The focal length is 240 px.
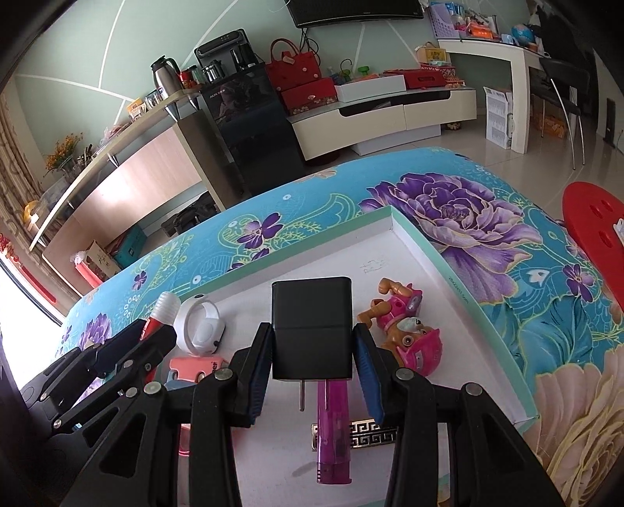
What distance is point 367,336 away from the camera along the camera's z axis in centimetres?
10.4

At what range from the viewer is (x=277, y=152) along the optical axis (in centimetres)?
110.6

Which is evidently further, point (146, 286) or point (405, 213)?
point (146, 286)

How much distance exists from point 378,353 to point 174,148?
1448mm

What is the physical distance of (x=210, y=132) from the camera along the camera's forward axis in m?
1.098

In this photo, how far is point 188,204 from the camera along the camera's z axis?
148.6cm

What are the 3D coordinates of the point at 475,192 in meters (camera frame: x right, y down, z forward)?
(0.207, -0.095, 0.237)

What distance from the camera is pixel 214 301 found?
25.6cm

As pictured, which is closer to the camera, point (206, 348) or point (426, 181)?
point (206, 348)

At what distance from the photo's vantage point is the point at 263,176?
117.5cm

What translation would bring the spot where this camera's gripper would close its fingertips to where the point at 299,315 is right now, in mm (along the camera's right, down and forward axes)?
(-7, -14, -16)

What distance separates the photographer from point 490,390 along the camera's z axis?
0.116 m

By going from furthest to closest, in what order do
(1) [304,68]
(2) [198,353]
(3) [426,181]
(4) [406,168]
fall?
(1) [304,68] → (4) [406,168] → (3) [426,181] → (2) [198,353]

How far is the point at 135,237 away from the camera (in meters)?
1.420

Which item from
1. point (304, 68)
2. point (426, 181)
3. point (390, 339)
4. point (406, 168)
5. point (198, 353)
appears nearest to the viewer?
point (390, 339)

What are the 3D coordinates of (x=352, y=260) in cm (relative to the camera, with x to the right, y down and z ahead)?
(4.1, -0.8, 23.4)

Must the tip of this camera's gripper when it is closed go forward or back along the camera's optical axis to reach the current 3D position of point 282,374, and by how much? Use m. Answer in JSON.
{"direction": "back", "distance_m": 0.025}

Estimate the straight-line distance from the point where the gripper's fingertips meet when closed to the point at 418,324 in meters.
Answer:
0.066

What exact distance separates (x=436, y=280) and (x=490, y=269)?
0.187 ft

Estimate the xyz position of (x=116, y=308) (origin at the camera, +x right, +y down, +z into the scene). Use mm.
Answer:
(-359, 74, 328)

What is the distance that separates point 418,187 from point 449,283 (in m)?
0.160

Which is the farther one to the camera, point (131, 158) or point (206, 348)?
point (131, 158)

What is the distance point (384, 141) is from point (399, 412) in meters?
1.485

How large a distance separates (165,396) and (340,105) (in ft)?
4.442

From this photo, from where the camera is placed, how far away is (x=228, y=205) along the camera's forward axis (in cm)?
103.4

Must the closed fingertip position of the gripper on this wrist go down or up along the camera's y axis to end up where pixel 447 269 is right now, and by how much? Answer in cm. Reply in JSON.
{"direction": "up", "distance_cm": 3.6}

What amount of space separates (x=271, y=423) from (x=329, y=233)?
181 millimetres
